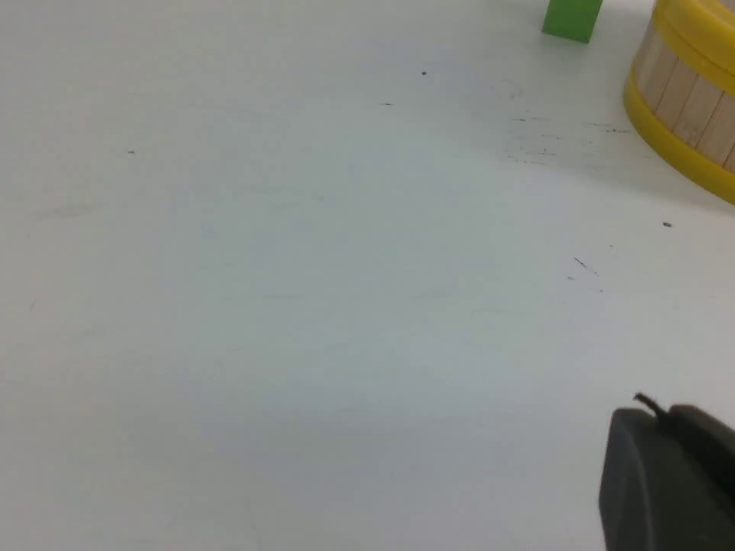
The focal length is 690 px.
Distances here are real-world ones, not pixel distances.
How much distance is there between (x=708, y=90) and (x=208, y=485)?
0.314 meters

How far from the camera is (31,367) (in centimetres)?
25.6

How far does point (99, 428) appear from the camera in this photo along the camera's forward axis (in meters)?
0.239

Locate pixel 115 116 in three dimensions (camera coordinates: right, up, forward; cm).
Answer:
(-13.6, 8.6, 38.0)

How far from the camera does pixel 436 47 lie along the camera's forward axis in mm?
476

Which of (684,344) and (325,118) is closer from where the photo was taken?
(684,344)

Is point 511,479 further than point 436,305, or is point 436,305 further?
point 436,305

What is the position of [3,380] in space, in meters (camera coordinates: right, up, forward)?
(-0.129, -0.038, 0.251)

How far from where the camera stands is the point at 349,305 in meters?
0.291

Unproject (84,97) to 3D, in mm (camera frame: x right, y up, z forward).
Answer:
(-156, 99, 391)

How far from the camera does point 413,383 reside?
0.868ft

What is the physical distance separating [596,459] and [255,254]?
0.165m

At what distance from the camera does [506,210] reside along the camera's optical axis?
34.8 cm

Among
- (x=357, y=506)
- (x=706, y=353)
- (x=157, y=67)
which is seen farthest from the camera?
(x=157, y=67)

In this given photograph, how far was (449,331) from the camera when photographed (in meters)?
0.285

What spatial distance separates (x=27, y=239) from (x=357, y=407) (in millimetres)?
165

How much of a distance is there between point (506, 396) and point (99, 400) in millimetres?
149

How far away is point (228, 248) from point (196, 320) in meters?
0.045

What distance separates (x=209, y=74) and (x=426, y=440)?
0.909ft

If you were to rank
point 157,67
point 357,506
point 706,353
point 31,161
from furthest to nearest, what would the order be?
point 157,67
point 31,161
point 706,353
point 357,506

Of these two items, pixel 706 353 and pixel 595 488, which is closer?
pixel 595 488

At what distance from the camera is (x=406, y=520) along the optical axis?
22.4cm

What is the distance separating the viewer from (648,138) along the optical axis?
1.335 feet
